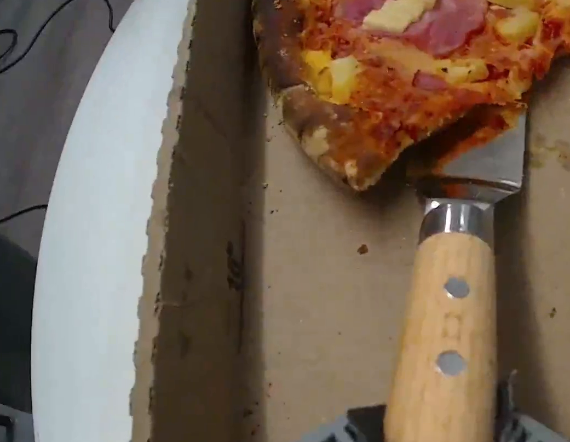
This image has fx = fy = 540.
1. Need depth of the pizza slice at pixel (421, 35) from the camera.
Roughly 22.7 centimeters from the viewpoint.
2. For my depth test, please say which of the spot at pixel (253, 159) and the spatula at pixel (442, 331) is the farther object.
The spot at pixel (253, 159), I'd say.
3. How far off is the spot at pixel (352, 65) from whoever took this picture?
21.9 centimeters from the camera.
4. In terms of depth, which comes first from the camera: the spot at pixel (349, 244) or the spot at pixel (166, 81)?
The spot at pixel (349, 244) is nearer.
